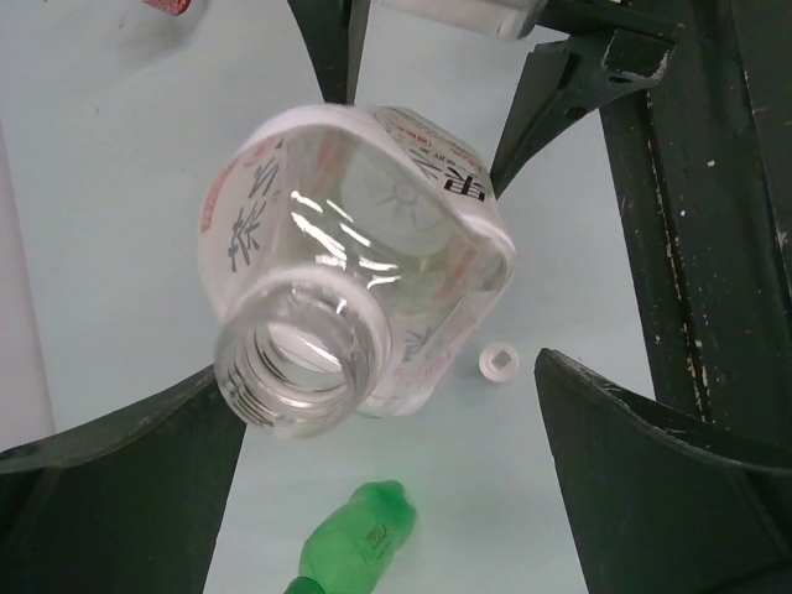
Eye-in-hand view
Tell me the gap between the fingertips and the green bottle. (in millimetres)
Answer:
256 mm.
